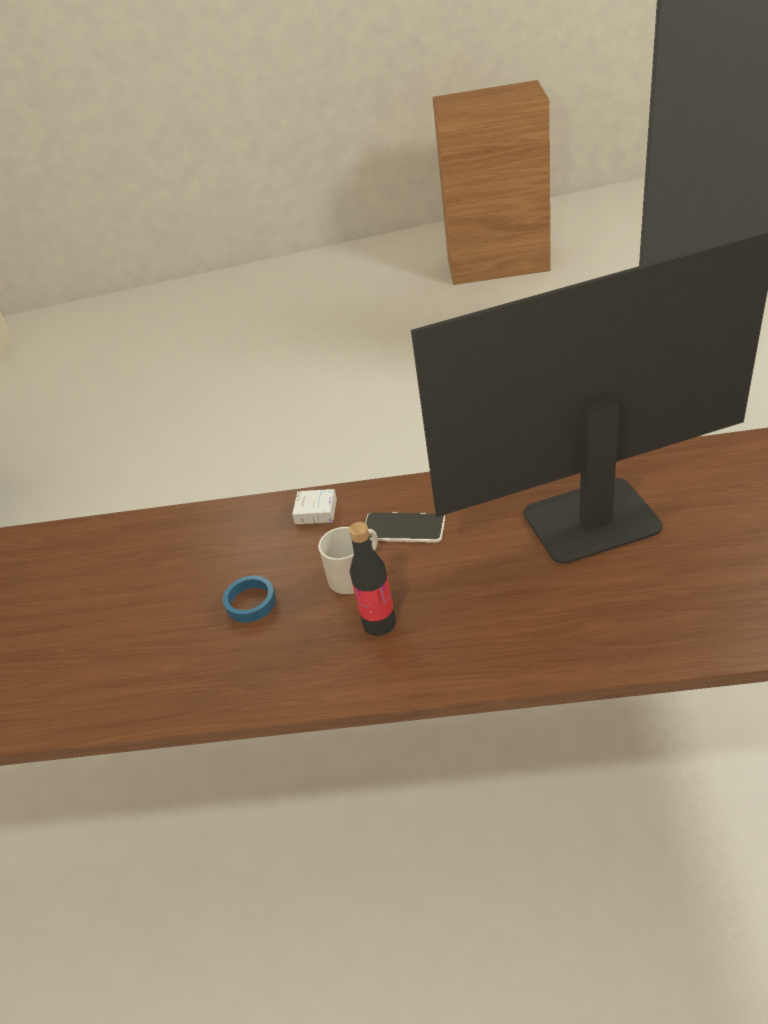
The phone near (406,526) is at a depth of 1.64 m.
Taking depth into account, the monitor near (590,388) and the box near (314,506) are 0.60 m apart.
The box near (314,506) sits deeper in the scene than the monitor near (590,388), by 0.31 m.
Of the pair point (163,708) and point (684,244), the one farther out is point (684,244).
